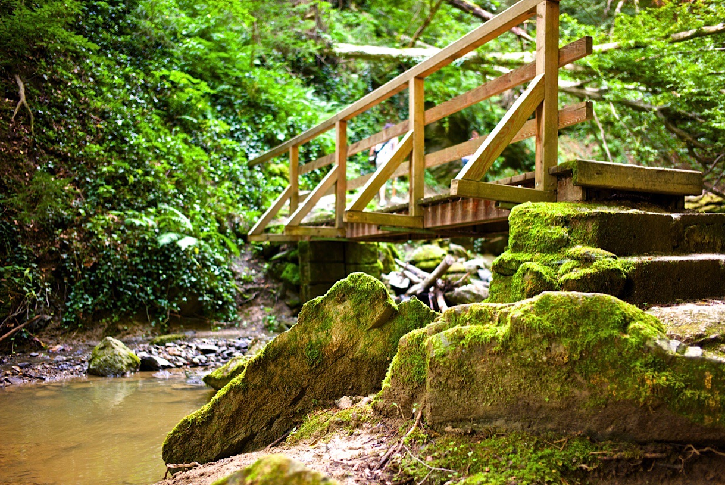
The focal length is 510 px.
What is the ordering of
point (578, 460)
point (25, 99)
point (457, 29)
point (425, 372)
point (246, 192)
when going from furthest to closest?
point (457, 29) > point (246, 192) > point (25, 99) > point (425, 372) > point (578, 460)

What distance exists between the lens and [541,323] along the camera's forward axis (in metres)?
2.28

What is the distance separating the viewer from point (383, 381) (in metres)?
3.05

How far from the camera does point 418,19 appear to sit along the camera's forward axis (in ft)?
50.7

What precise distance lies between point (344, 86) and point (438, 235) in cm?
928

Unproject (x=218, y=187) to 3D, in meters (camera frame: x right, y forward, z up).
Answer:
(-3.03, 10.62, 1.15)

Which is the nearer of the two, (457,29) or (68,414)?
(68,414)

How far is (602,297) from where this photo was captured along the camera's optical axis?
229 cm

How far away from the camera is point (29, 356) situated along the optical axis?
6.81 metres

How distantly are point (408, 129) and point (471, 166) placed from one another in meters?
2.37

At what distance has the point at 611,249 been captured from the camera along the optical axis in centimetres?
324

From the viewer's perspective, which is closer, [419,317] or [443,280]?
[419,317]

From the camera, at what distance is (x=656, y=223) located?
3444 mm

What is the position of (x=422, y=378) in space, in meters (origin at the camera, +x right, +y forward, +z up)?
(0.32, 2.75, -0.74)

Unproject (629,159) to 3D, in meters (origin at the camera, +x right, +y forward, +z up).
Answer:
(8.20, 15.77, 2.55)

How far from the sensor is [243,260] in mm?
10689

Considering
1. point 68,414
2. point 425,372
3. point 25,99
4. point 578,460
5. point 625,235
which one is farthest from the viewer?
point 25,99

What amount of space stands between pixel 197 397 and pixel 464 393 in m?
3.93

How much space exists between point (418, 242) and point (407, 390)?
32.6ft

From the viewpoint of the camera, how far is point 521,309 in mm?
2369

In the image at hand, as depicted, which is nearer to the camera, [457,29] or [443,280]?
[443,280]

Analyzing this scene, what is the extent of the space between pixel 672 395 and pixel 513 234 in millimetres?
1695

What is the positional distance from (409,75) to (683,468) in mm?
4948
